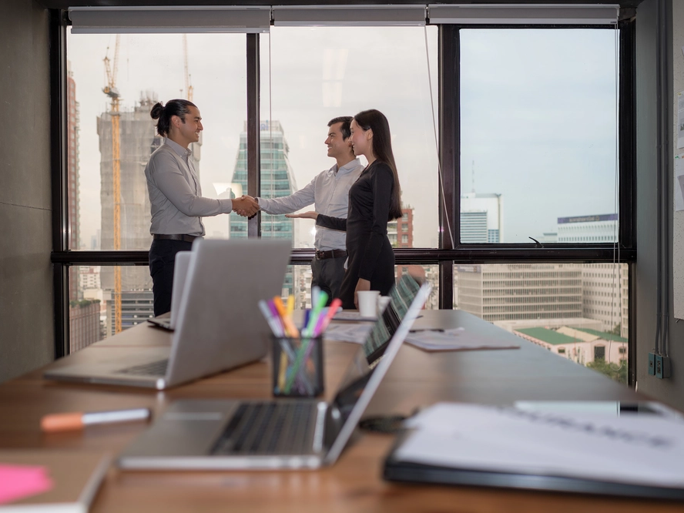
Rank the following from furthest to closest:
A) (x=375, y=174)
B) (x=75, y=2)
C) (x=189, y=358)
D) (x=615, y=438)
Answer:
(x=75, y=2) → (x=375, y=174) → (x=189, y=358) → (x=615, y=438)

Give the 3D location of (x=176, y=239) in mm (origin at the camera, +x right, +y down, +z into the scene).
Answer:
(-874, -87, 3345)

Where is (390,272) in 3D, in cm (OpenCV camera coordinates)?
(22, 7, 300)

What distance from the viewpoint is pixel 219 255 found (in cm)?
98

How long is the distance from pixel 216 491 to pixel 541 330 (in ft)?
11.7

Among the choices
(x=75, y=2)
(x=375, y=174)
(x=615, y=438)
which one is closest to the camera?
(x=615, y=438)

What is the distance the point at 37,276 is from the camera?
3.56 meters

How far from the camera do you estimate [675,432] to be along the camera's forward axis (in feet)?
2.12

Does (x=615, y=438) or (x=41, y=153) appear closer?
(x=615, y=438)

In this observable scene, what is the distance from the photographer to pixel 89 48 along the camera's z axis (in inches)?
148

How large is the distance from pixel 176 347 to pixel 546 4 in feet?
11.5

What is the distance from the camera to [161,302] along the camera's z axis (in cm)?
322

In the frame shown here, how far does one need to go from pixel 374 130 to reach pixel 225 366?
211 cm

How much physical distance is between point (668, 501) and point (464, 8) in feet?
11.6

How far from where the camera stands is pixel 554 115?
386cm

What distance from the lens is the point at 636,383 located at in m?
3.80

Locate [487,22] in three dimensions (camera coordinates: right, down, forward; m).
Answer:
(0.85, -1.36, 3.73)

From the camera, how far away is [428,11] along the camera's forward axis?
370 cm

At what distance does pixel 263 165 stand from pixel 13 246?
56.3 inches

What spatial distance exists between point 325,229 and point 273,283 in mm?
2309

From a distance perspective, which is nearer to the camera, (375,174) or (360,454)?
(360,454)

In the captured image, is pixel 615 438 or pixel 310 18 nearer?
pixel 615 438

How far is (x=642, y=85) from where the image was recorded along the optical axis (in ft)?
11.9
